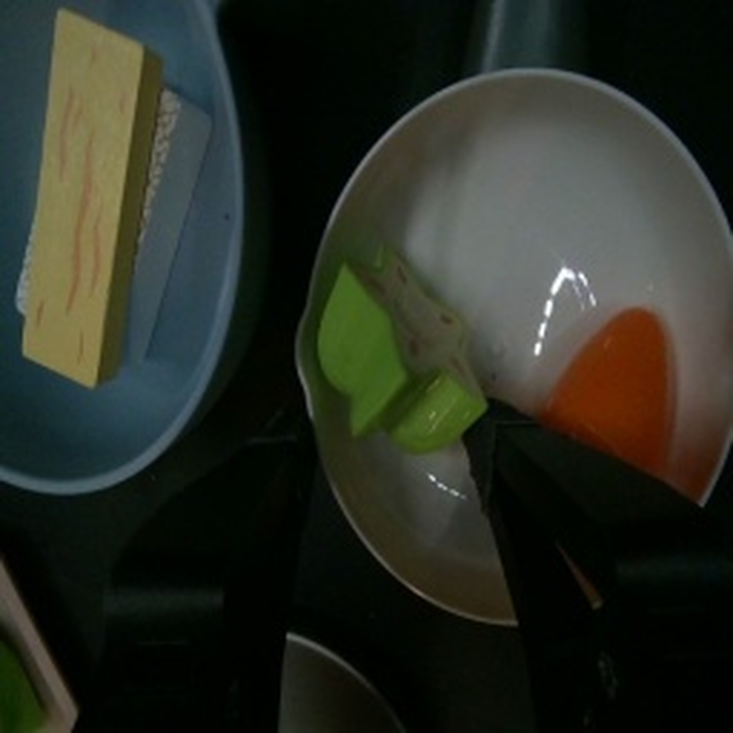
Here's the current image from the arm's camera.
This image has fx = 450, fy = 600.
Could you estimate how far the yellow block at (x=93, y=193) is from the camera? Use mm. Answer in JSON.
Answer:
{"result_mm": 126}
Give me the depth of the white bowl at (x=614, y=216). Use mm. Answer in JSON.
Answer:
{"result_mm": 136}
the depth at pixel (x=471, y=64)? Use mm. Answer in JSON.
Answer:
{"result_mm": 142}
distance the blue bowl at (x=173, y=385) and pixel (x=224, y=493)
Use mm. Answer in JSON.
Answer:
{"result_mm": 85}
